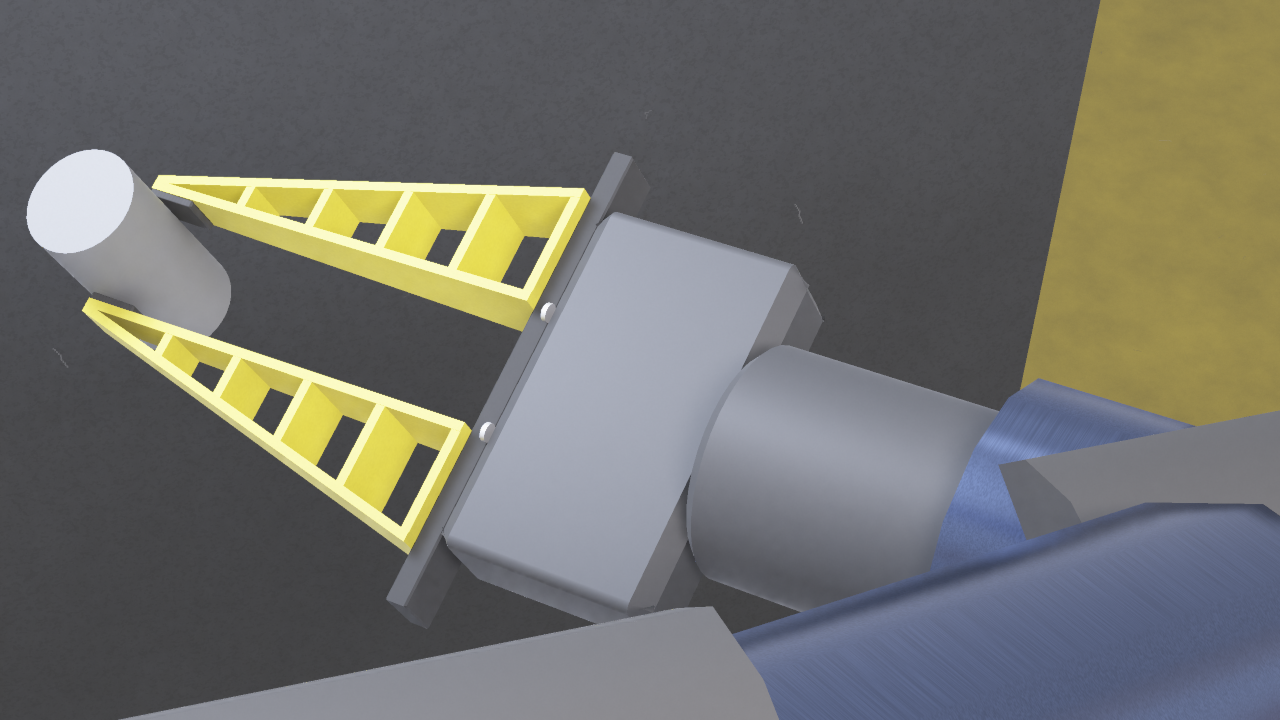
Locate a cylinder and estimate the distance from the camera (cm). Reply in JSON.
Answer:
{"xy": [126, 242], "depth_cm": 67.9}

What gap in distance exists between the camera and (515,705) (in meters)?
0.341

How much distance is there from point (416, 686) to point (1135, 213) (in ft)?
7.033

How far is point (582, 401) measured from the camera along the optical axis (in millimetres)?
629

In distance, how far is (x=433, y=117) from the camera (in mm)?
1081

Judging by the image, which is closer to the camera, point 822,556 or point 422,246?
point 822,556

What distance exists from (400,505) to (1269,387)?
122.6 cm

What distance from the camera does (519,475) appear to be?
24.62 inches

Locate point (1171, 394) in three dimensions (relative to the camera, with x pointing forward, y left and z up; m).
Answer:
(2.266, -0.459, -0.030)

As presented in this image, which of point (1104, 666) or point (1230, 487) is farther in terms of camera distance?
point (1230, 487)

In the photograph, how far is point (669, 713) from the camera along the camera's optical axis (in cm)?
33.8

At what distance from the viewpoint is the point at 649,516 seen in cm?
61.0

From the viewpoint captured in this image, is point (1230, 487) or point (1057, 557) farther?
point (1230, 487)

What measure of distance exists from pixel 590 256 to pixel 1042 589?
21.5 cm

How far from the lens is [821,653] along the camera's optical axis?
0.414m

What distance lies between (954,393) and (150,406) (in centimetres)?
41.0

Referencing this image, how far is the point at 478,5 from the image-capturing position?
104.7cm

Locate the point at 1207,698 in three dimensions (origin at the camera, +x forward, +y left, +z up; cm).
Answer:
(46.2, -10.0, -6.0)
